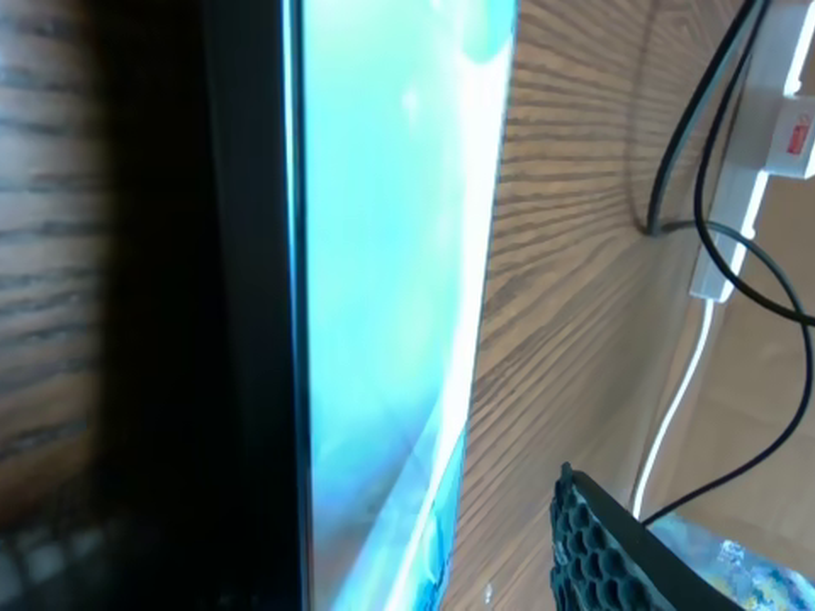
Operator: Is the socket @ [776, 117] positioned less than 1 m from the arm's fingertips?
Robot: yes
